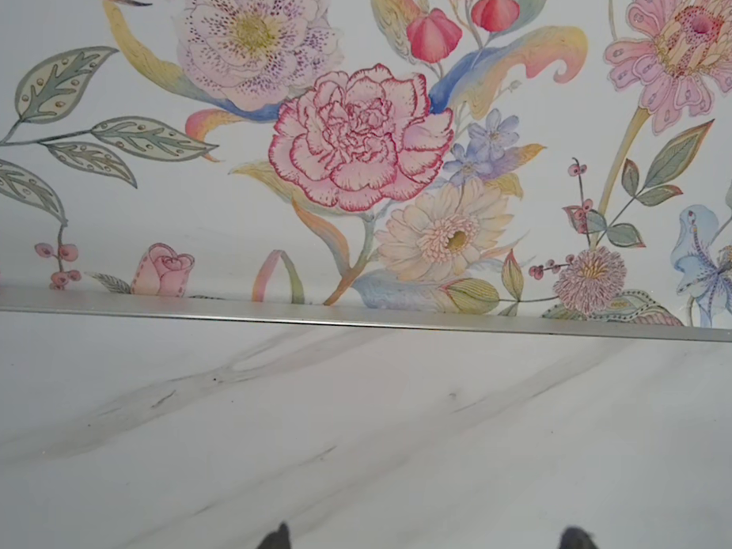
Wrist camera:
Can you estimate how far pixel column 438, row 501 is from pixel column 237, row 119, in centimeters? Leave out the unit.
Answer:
32.5
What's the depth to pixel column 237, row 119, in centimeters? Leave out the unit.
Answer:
45.0
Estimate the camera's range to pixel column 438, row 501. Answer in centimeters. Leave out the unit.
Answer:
40.2
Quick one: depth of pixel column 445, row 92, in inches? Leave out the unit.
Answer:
17.7
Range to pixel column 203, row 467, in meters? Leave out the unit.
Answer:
0.399
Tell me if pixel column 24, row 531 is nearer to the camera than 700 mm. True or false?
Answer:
true
